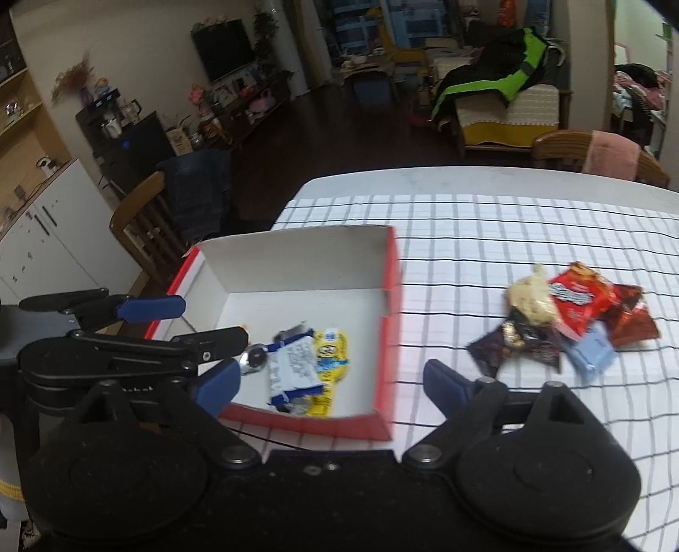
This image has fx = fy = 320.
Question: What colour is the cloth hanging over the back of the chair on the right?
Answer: Pink

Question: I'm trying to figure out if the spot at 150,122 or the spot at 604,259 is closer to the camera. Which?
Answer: spot at 604,259

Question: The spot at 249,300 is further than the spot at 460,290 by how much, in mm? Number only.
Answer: 77

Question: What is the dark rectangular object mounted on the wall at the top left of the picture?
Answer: A television

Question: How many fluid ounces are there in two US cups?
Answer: There are 16 US fluid ounces in two US cups.

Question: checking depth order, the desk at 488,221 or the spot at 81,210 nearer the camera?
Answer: desk at 488,221

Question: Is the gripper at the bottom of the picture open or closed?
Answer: The gripper is open, with its fingers spread apart.

